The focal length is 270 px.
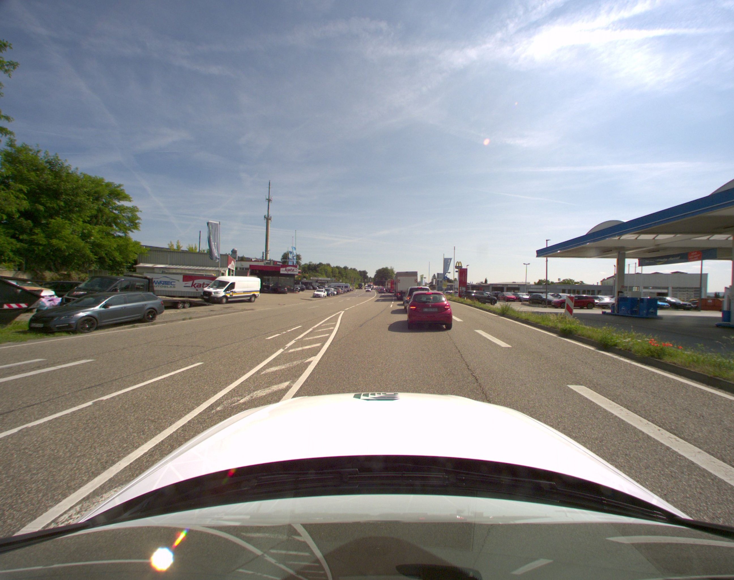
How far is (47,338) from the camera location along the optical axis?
953 centimetres

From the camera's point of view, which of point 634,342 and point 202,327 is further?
point 202,327

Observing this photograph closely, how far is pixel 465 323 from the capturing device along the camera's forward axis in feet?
39.2

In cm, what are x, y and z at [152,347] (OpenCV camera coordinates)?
(-620, 164, 774)

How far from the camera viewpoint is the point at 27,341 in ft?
29.1

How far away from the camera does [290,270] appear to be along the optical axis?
158 ft

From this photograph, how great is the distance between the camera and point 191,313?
57.3ft

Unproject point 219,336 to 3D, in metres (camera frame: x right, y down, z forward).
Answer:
(-5.19, 1.62, 9.34)

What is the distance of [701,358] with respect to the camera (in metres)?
4.85

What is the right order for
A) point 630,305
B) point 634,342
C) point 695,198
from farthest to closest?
point 630,305
point 695,198
point 634,342

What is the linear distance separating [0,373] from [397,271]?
31.2 m

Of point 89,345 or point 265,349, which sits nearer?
point 265,349

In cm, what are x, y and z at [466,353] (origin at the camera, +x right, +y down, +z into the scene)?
(220, 151, 644)

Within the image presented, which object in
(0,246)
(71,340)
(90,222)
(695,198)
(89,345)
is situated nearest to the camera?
(89,345)

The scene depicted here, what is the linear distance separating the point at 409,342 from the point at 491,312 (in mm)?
11932

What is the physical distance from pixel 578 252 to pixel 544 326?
1823 centimetres

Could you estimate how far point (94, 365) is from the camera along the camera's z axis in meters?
5.92

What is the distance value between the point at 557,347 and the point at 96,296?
17.6m

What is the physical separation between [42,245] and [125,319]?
1348cm

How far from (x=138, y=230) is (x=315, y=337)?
30.5m

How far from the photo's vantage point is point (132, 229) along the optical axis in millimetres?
27151

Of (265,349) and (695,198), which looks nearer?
(265,349)

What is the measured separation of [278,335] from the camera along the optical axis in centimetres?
956
